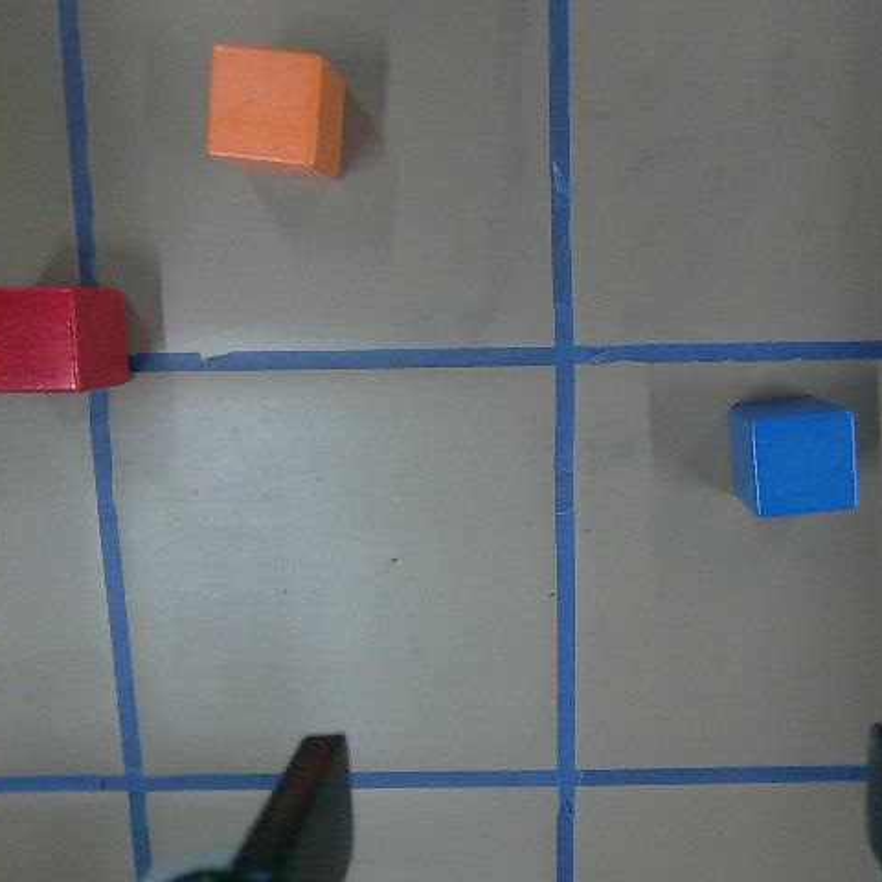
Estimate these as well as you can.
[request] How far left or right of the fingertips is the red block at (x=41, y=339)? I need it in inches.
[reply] 9.6 inches left
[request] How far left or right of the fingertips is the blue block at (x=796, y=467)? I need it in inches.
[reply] 4.3 inches right
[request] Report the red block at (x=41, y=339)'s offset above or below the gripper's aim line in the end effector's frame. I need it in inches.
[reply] 3.1 inches up
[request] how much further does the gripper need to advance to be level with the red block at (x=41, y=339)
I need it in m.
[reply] approx. 0.244 metres
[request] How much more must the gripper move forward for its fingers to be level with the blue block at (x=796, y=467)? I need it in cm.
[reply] approx. 24.7 centimetres
